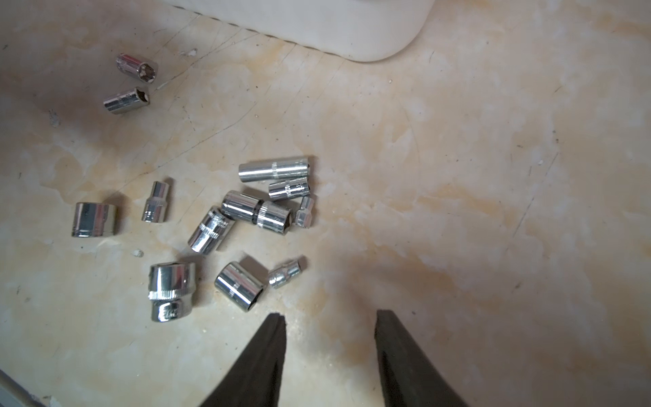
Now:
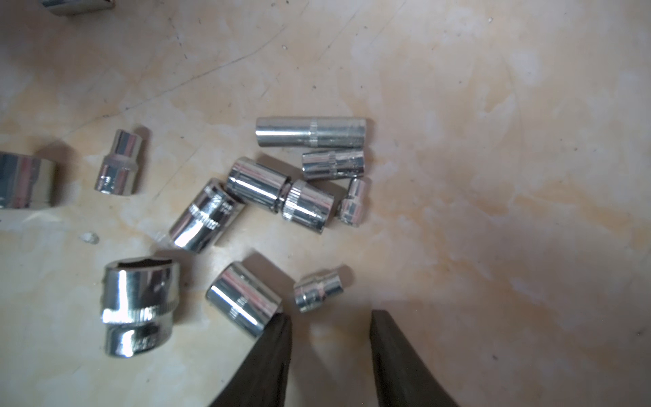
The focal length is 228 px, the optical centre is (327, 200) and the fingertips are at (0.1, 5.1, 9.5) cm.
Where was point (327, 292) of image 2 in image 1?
[290, 274]
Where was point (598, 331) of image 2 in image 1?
[487, 287]
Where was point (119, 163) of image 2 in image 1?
[155, 202]
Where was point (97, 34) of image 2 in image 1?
[139, 122]
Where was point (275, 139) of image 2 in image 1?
[251, 176]
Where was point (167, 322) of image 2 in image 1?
[188, 301]
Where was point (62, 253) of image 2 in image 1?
[120, 265]
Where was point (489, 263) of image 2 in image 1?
[403, 246]
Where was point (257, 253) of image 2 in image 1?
[245, 254]
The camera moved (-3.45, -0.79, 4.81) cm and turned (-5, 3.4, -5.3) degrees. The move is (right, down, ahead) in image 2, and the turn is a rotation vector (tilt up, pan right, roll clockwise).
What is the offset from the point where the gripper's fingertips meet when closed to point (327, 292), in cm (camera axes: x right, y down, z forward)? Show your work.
In image 1: (290, 274)
Lens distortion: small
With the camera's turn undone = (290, 274) rotated by (5, -3.4, 5.3) degrees = (271, 249)
Disparity in x = 271 - 327 = -56 px
Pixels from centre = 271 - 327 = -56 px
Depth = (focal length * move right - pixels from centre * move ahead) / disparity = (228 * (-3.45) - (-56) * 4.81) / (-56) = (-786.6 - (-269.36)) / (-56) = -517.24 / (-56) = 9.2 cm
Right of the camera: about 0.0 cm
Down from the camera: about 3.5 cm
From the fingertips = (right, down, depth) - fingertips = (0.0, 3.5, 9.2) - (0.1, 5.1, 9.5) = (-0.1, -1.6, -0.3) cm
Between the fingers? maybe
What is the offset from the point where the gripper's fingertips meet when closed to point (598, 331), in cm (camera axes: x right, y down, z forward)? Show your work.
In image 1: (487, 287)
Lens distortion: small
With the camera's turn undone = (487, 287) rotated by (5, -3.4, 5.3) degrees = (456, 275)
Disparity in x = 456 - 598 = -142 px
Pixels from centre = 456 - 327 = 129 px
Depth = (focal length * move right - pixels from centre * move ahead) / disparity = (228 * (-3.45) - 129 * 4.81) / (-142) = (-786.6 - 620.49) / (-142) = -1407.09 / (-142) = 9.9 cm
Right of the camera: about 11.8 cm
Down from the camera: about 5.4 cm
From the fingertips = (right, down, depth) - fingertips = (11.8, 5.4, 9.9) - (0.1, 5.1, 9.5) = (11.7, 0.3, 0.4) cm
Between the fingers? no
